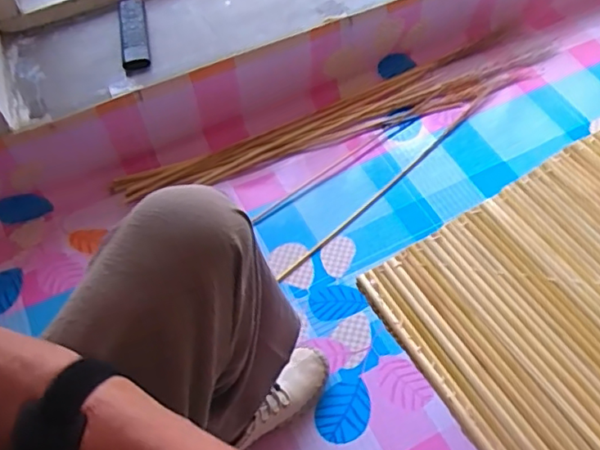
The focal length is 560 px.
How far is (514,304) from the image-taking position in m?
0.545

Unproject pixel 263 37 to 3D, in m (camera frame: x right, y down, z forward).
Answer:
(-0.061, -0.313, 0.939)

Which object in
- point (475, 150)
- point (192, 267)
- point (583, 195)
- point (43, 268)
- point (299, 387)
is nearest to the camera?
point (192, 267)

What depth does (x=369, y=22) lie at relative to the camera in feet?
3.262

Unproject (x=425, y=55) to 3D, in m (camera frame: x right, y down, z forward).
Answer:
(0.240, -0.325, 1.078)

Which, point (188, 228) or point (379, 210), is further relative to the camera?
point (379, 210)

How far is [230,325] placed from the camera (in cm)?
45.1

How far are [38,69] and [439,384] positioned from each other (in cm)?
77.7

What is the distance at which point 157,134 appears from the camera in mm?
942

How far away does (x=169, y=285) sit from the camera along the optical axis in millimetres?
408

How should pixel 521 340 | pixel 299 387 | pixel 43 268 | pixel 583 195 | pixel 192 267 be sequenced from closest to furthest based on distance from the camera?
pixel 192 267 → pixel 521 340 → pixel 583 195 → pixel 299 387 → pixel 43 268

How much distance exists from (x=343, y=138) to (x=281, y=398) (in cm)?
48.4

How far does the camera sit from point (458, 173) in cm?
94.9

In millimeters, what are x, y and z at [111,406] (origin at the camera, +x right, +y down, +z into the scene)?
(-96, 92, 288)

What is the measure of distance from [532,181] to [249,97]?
0.547 metres

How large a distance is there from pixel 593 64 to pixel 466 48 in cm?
23.7

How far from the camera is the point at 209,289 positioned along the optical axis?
0.418 m

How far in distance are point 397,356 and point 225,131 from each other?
501 millimetres

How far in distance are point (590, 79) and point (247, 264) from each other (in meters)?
0.882

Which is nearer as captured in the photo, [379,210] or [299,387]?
[299,387]

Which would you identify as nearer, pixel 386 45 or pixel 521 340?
pixel 521 340

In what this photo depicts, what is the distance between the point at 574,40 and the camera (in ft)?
3.584

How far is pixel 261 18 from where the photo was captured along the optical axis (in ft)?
3.139
